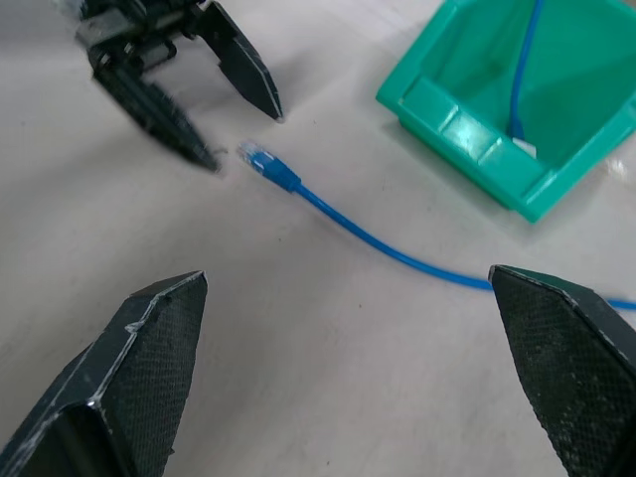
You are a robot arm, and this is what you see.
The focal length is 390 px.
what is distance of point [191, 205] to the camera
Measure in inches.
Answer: Roughly 8.0 in.
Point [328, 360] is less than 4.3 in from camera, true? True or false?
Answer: False.
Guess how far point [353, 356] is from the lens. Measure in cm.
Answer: Roughly 17.8 cm.
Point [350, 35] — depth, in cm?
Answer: Roughly 30.8 cm.
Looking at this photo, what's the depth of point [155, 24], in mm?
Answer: Roughly 201 mm.
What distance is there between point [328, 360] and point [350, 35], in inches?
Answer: Roughly 10.0 in.
